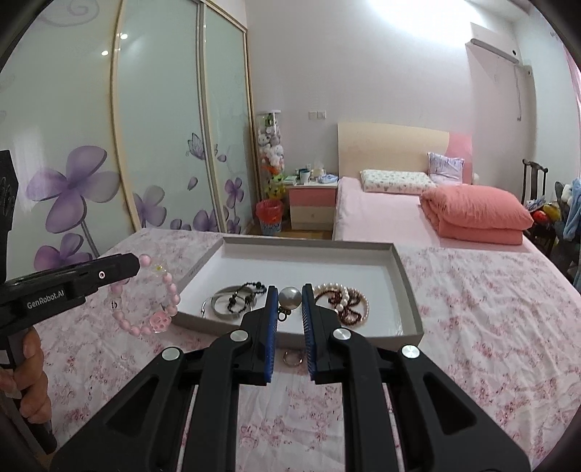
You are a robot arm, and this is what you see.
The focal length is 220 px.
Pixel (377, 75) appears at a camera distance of 165.7 centimetres.
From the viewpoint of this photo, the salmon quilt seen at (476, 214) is 87.1 centimetres away.
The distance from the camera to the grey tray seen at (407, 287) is 27.2 centimetres.
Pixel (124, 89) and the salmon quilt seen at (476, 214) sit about 189.3 centimetres from each other.
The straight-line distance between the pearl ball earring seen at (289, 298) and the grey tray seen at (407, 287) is 22.3 centimetres.
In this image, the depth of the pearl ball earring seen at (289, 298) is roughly 12.3 centimetres.
